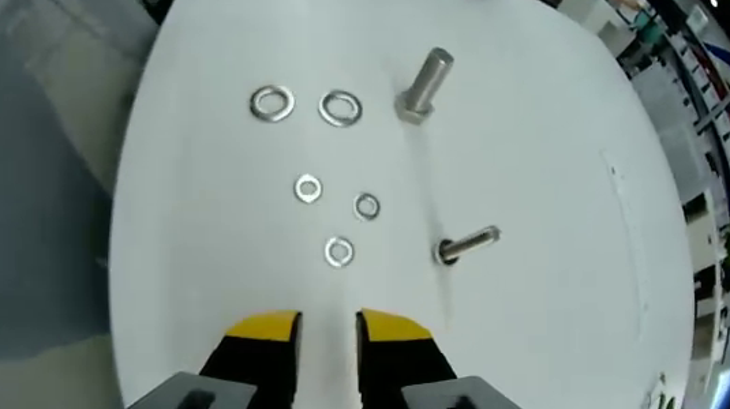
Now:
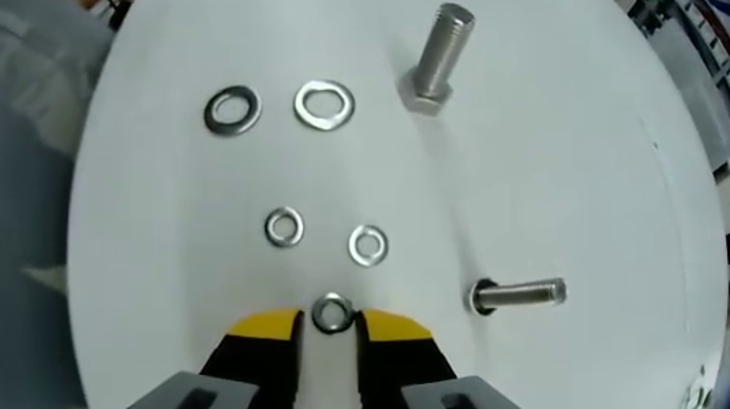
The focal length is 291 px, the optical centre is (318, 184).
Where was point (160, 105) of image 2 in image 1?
[209, 92]
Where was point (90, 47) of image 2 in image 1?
[133, 29]
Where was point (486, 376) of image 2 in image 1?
[450, 318]
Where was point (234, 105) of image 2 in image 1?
[272, 99]
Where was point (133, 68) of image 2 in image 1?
[181, 58]
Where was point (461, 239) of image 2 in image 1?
[431, 211]
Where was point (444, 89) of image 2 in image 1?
[427, 106]
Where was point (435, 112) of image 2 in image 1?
[420, 123]
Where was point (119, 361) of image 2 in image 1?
[155, 292]
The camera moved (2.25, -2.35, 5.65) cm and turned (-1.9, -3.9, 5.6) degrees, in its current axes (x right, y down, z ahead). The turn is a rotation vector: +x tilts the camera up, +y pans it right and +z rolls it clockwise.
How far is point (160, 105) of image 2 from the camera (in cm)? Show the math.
Match in image 1: (209, 92)
Lens distortion: too large to triangulate
Depth ~ 16.7 cm
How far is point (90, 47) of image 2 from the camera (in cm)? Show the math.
Match in image 1: (133, 29)
Lens distortion: too large to triangulate
Depth ~ 18.9 cm
